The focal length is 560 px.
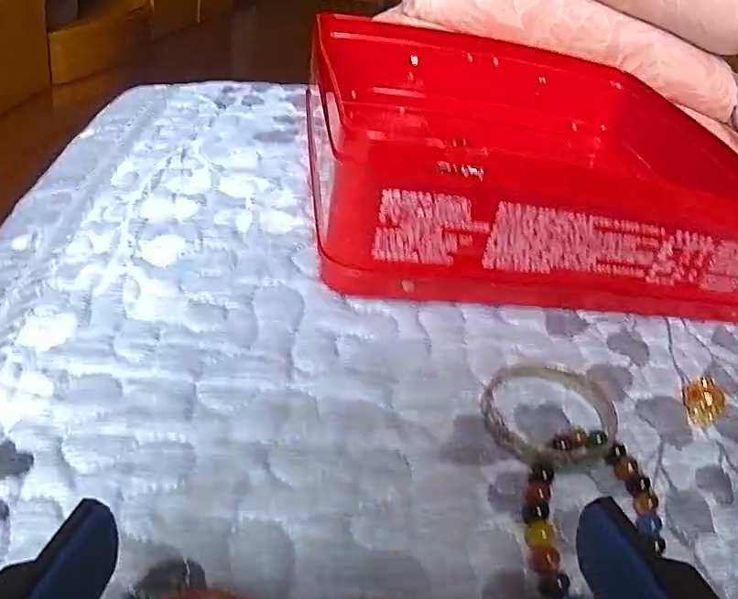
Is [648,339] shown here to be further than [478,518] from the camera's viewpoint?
Yes

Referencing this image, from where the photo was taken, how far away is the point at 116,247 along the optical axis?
0.225 meters

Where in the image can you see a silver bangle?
[545,403]

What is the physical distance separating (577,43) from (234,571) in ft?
3.199

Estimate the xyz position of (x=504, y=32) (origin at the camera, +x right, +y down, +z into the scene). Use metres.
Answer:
(0.234, -0.465, 0.879)

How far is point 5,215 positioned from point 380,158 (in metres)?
1.165

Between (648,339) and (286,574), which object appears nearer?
(286,574)

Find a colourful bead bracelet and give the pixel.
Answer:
[581, 529]

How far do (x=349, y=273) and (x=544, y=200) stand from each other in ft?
0.258

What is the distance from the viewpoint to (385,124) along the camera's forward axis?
1.227 feet

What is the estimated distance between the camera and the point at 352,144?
185 mm

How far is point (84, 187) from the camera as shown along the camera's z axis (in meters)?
0.260

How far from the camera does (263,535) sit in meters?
0.139

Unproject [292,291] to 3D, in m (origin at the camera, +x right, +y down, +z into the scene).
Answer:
(-0.030, -0.003, 0.220)

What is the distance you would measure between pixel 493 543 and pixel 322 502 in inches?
1.98

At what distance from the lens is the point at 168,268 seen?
0.220 metres

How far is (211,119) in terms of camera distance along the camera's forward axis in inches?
13.44

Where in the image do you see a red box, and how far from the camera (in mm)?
(536, 191), 198 mm

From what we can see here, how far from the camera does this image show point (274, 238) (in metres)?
0.247

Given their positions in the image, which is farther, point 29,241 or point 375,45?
point 375,45
